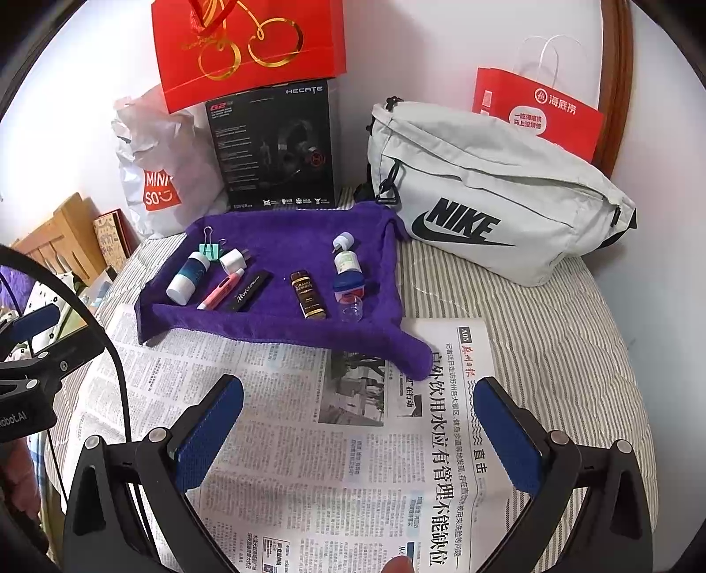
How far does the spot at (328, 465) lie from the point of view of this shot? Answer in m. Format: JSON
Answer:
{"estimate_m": 0.202}
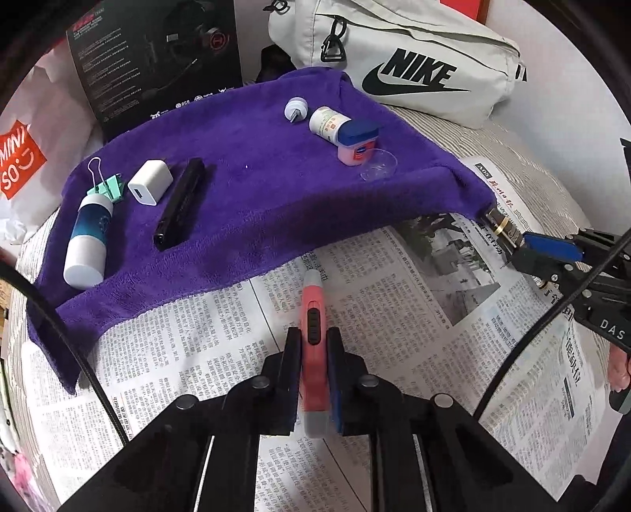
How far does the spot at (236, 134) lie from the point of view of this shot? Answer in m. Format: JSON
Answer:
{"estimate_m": 0.205}
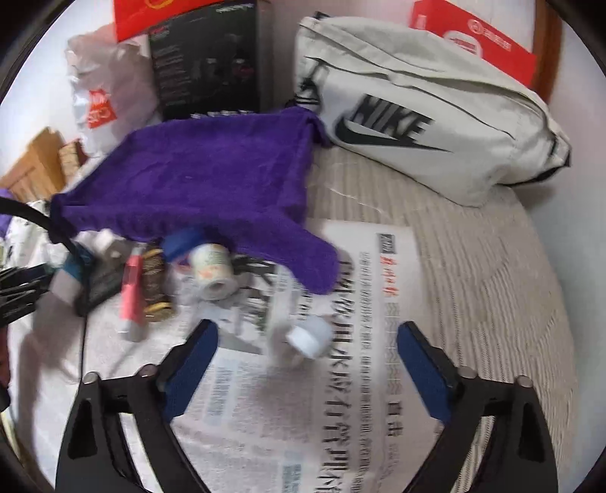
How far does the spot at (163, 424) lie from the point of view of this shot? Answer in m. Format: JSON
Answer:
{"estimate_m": 0.042}
